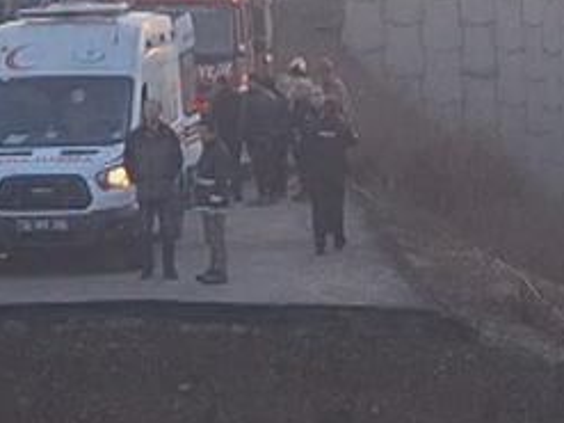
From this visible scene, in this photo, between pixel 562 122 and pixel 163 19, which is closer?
pixel 163 19

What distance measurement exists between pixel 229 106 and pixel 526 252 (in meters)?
4.71

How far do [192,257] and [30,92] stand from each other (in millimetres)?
2110

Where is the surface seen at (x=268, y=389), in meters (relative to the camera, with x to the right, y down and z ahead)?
(-0.11, 1.35, 19.88)

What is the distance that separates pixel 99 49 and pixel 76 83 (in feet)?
1.67

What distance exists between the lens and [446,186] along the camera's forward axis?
31748 mm

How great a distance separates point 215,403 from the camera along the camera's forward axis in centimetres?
1983

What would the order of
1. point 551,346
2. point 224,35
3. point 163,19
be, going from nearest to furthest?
point 551,346
point 163,19
point 224,35

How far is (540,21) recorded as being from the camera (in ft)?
123

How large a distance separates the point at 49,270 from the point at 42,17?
280 cm

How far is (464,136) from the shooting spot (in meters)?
38.2

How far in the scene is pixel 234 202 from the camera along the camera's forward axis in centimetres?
2655

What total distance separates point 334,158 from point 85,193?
7.34 ft

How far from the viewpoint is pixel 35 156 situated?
23.1m

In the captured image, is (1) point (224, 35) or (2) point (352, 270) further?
(1) point (224, 35)

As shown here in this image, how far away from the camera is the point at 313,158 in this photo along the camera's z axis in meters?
23.2

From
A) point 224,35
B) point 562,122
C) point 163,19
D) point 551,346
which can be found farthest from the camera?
point 562,122

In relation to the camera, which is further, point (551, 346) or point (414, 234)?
point (414, 234)

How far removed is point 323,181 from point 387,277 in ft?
4.88

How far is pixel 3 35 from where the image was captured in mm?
24257

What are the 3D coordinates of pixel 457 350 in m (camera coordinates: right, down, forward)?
(1.35, 1.07, 20.13)

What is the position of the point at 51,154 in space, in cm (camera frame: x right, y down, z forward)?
(-205, -51, 2306)

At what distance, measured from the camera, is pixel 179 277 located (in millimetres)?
22364
